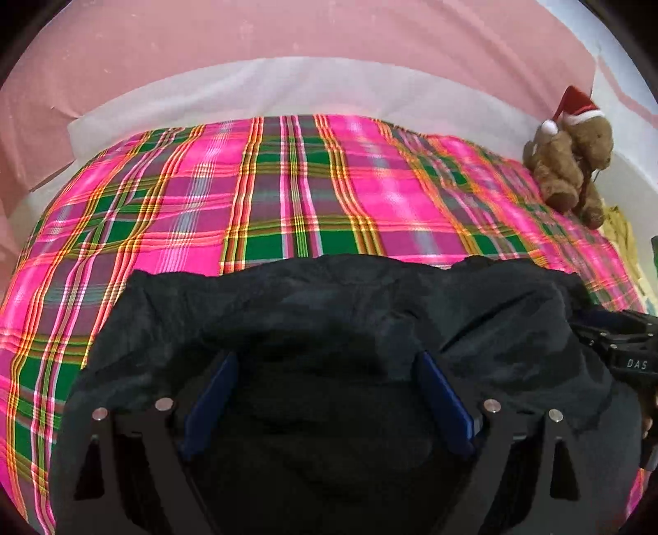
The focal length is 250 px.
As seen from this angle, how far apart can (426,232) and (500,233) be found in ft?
0.482

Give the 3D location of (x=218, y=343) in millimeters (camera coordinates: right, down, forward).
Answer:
(-54, 31, 119)

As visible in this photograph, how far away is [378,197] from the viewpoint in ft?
1.061

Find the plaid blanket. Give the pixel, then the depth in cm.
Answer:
(287, 193), 30.8 cm

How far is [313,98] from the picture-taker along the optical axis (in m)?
0.469

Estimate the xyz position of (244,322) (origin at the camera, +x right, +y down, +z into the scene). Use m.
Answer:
(-0.040, 0.020, 0.121)

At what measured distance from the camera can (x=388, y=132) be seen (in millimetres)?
489

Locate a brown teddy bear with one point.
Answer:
(571, 164)

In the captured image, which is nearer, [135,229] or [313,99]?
[135,229]

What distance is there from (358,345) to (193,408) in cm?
8.1

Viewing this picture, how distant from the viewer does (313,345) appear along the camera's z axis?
0.120 metres

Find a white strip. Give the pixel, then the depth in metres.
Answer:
(287, 86), 0.436 metres

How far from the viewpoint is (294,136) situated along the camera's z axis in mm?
412

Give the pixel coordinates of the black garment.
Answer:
(329, 321)

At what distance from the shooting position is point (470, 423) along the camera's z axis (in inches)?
2.41

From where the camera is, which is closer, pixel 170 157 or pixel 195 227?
pixel 195 227

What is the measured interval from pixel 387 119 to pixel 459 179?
259mm

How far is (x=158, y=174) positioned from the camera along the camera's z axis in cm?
30.6

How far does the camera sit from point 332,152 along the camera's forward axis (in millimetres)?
379

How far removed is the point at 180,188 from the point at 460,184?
1.521 feet

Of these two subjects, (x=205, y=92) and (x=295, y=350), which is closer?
(x=295, y=350)

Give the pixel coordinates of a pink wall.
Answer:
(287, 29)
